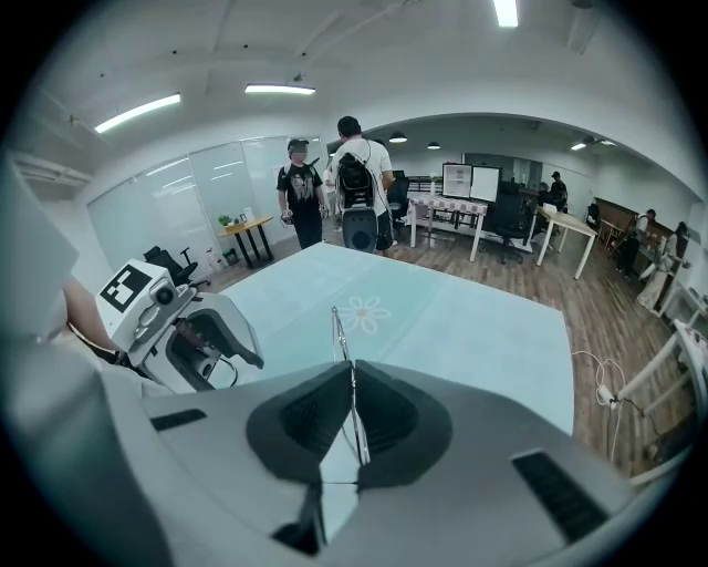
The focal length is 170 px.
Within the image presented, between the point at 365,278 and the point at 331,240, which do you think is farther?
the point at 331,240

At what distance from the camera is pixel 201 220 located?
2.34 m

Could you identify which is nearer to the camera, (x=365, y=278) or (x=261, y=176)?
(x=365, y=278)

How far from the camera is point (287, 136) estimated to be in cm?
286.4

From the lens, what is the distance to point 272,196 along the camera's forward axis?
3.13 metres

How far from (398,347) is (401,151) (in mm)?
6152

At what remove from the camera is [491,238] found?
2.11 metres

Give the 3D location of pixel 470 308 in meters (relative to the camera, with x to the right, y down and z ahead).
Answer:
(0.340, 0.077, 0.423)

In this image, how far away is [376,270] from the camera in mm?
651

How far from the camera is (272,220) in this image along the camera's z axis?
328.9cm

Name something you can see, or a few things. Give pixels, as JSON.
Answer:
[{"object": "wire", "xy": [339, 327]}]

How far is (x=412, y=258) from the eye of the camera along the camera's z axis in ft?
7.08

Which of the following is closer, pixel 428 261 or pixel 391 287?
pixel 391 287

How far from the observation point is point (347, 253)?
0.82m

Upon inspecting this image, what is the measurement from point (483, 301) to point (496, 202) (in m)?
1.82

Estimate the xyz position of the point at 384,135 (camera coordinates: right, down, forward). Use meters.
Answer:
(0.924, -4.315, 3.958)

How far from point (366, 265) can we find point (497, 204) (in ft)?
6.72

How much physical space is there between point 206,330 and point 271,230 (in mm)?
3767
